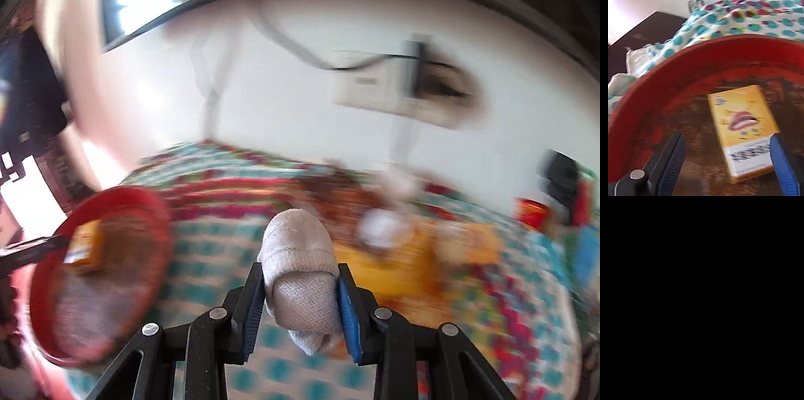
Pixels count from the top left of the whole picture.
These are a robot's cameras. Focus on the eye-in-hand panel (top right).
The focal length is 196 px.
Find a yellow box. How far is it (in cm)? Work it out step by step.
Position in the image: (743, 131)
Opposite edges: (718, 139), (776, 123)
Size in the image = sqrt((776 - 718)^2 + (139 - 123)^2) = 60 px
Physical size: about 5.4 cm
Distance = focal length * physical size / size in the image = 196 * 5.4 / 60 = 17.6 cm
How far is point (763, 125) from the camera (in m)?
0.171
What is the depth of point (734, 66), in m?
0.255
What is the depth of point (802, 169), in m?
0.075
